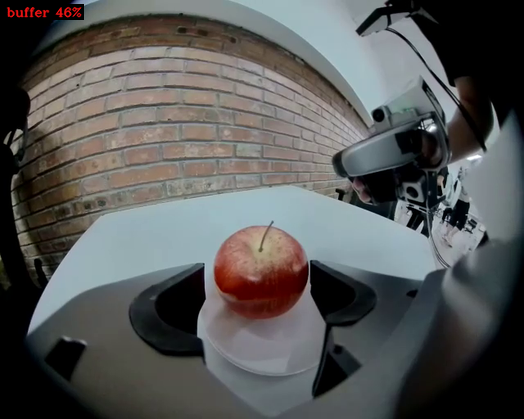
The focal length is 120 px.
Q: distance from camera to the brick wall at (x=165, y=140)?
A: 0.278 m.
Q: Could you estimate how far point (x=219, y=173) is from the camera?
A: 0.409 m.
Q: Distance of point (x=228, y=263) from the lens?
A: 0.089 m.
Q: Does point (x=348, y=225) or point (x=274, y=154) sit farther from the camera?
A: Point (x=274, y=154).
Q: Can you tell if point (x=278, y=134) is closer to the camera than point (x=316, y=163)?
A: Yes.
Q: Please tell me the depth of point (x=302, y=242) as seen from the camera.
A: 0.210 m.
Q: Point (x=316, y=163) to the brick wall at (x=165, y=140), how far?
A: 0.754 m.
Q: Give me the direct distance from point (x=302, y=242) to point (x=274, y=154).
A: 0.422 m.
